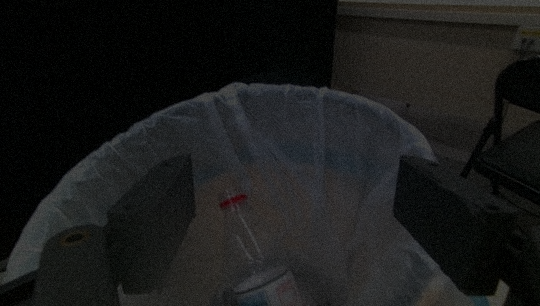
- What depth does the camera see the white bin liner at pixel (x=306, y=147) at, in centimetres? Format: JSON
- {"value_cm": 27.5}
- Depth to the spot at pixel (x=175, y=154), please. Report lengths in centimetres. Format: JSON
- {"value_cm": 26.4}
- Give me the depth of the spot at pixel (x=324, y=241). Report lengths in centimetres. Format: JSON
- {"value_cm": 32.9}
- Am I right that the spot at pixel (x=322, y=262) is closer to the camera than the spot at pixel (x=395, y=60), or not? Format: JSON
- {"value": true}
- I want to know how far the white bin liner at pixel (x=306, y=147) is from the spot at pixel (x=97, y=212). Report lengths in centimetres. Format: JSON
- {"value_cm": 18.4}
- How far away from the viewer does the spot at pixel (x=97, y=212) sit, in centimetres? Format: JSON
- {"value_cm": 19.7}
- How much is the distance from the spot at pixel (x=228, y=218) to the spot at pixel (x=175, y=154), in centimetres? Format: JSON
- {"value_cm": 9.5}
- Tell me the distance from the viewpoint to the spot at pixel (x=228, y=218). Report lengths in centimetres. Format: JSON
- {"value_cm": 30.9}
